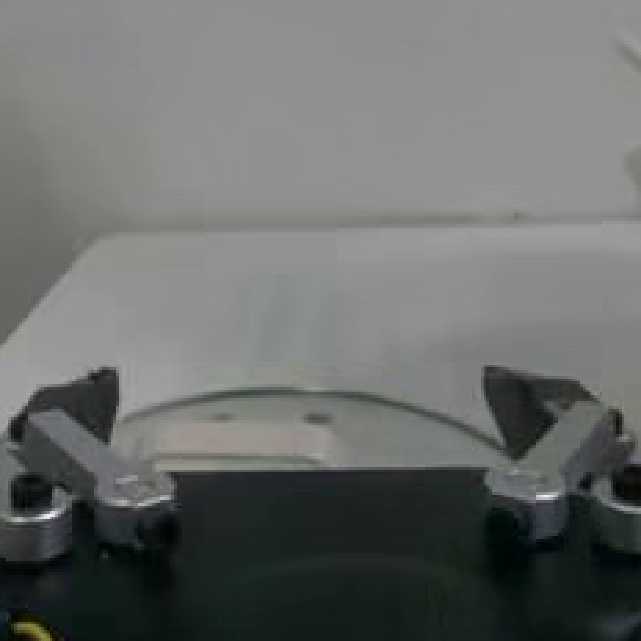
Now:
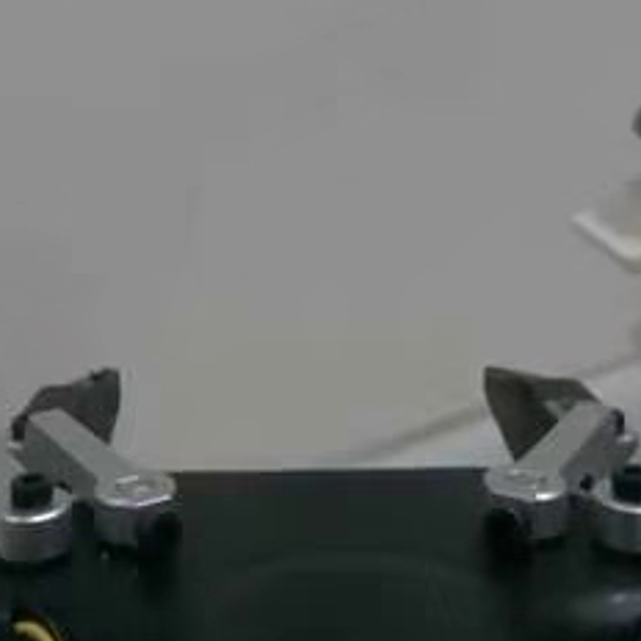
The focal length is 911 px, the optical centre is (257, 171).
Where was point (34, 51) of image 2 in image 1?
out of view
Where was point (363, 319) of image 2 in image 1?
[384, 100]
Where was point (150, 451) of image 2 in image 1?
[152, 157]
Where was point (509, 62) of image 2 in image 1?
out of view
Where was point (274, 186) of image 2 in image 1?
out of view
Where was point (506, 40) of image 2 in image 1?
out of view
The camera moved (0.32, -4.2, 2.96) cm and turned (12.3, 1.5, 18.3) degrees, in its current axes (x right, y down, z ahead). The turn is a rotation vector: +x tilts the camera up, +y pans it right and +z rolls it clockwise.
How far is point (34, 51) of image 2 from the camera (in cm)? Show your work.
Same point in image 1: out of view, so can't triangulate
Depth by eye ~ 69.1 cm
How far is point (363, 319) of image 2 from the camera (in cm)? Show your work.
Same point in image 1: (384, 100)
Lens distortion: small
Corrected for the turn = (384, 100) rotated by (-12.3, -1.5, -18.3) degrees = (363, 260)
Disparity in y = 260 - 319 = -59 px
Pixels from centre = 260 - 171 = 89 px
Depth = (focal length * move down - pixels from centre * move ahead) / disparity = (911 * (-4.2) - 89 * 2.96) / (-59) = (-3826.2 - 263.44) / (-59) = -4089.64 / (-59) = 69.3 cm
